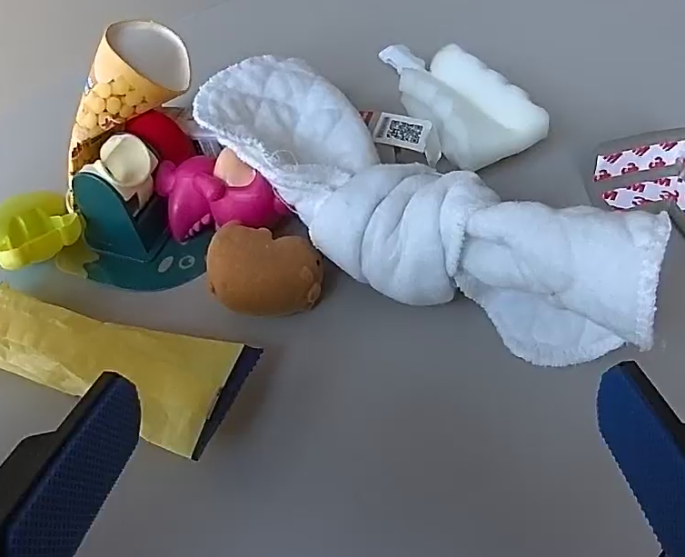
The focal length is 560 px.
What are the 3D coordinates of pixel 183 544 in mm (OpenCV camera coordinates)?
(-52, 89, 164)

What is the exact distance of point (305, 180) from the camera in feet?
0.685

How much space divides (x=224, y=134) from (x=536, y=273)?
12.2 centimetres

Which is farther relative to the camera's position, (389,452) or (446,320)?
(446,320)

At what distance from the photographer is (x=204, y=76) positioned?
0.361 m

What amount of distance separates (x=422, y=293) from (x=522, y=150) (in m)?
0.102

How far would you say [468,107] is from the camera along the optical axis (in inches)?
9.81

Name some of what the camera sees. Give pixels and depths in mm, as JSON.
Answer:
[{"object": "knotted white cloth", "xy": [458, 232], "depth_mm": 173}, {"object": "brown plush", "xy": [267, 273], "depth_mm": 204}, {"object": "corner guard", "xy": [676, 186], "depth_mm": 214}]

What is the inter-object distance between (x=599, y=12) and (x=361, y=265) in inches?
12.41

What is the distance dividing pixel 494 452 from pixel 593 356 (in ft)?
0.168

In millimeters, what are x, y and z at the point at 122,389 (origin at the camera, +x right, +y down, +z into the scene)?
(-43, 22, 101)

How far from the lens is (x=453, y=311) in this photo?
0.690 ft

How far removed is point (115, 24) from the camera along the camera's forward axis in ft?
0.792

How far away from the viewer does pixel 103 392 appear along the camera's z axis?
9.6 centimetres

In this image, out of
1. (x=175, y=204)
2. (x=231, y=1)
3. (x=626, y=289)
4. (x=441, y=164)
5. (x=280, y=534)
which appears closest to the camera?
(x=626, y=289)

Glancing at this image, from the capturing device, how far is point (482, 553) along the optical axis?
15.1 cm

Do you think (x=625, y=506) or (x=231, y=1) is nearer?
(x=625, y=506)

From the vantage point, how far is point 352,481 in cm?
17.3
